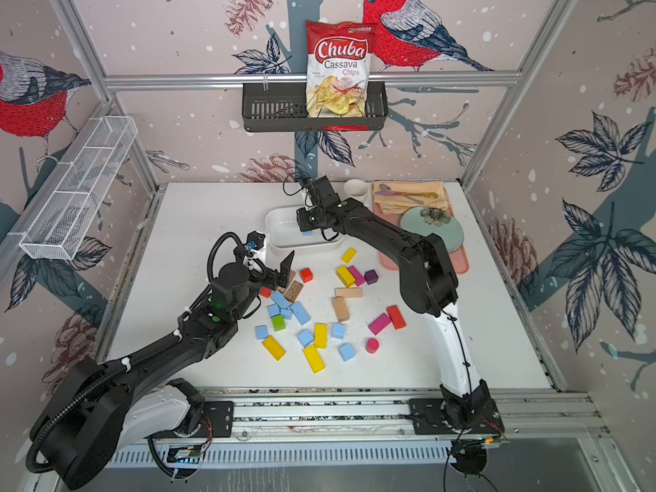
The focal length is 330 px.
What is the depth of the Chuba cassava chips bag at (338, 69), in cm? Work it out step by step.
Edge pixels: (306, 68), (369, 70)
True span ≈ 16.6 cm
Span in the image = √((369 − 306)² + (70 − 68)²) = 63 px
Distance from the camera = focal length × true span ÷ span in the image = 330 × 16.6 ÷ 63 = 87.0 cm
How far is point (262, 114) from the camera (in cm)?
94.4
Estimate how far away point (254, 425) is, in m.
0.739
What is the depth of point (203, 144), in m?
1.147
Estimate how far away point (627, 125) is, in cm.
66.4
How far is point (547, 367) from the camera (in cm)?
85.3
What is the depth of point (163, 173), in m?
1.225
